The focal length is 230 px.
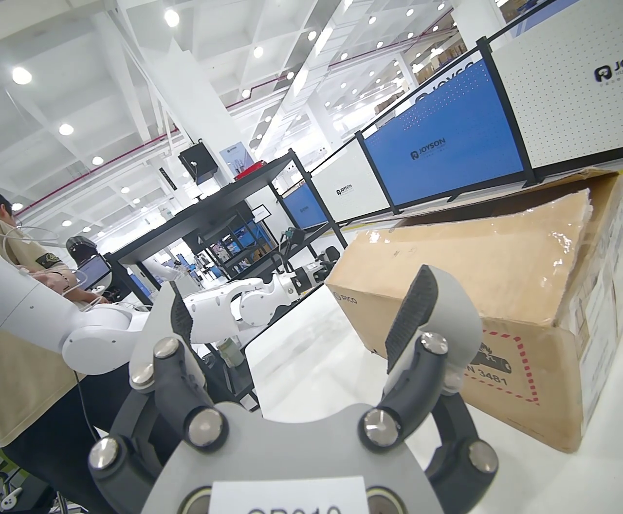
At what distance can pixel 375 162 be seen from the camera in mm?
2962

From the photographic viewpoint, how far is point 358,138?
115.44 inches

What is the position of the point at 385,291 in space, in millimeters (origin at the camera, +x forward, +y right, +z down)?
(284, 103, 42)

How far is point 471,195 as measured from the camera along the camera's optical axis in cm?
230.5

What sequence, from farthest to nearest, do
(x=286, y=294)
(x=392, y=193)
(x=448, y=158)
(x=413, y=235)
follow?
1. (x=392, y=193)
2. (x=448, y=158)
3. (x=286, y=294)
4. (x=413, y=235)

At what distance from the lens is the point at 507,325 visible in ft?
0.54

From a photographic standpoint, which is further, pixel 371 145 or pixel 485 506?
pixel 371 145

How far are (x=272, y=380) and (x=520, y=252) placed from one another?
0.50 meters

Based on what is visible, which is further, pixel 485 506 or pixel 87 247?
pixel 87 247

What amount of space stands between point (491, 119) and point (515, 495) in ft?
8.34

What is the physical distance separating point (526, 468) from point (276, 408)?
0.37m

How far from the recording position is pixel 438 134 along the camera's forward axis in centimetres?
220.7

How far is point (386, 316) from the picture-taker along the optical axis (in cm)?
30.8

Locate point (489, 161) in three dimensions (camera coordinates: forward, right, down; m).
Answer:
(2.009, 1.718, -0.877)

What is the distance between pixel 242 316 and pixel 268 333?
10.60 inches

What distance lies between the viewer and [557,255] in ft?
0.53

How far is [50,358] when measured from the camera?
56.6cm
